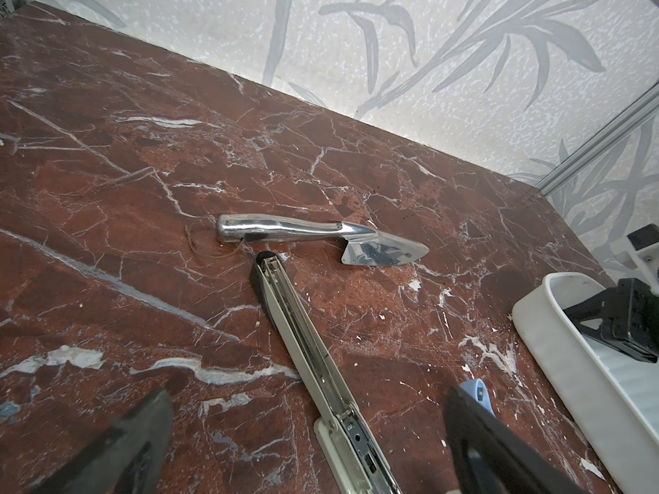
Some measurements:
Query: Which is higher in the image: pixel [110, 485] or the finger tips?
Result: the finger tips
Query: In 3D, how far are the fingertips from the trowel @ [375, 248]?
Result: 0.262 m
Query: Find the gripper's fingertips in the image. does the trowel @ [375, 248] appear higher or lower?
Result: higher
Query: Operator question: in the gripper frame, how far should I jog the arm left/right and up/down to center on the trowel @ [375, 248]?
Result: right 0.087 m and down 0.066 m
